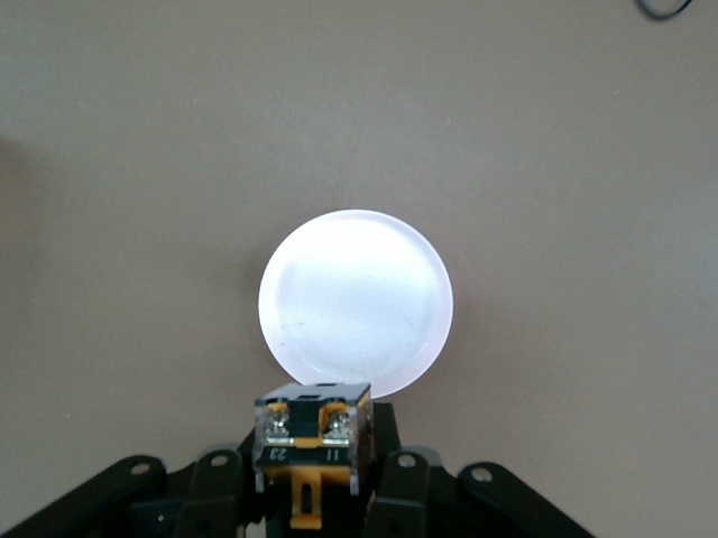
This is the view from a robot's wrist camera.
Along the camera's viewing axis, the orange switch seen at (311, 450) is 0.109 metres out.
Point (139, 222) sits 0.425 metres from the camera.
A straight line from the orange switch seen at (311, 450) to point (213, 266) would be 0.350 metres long.
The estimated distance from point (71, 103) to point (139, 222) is 0.128 metres.
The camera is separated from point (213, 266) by 0.429 metres.
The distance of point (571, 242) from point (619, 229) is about 0.048 metres.
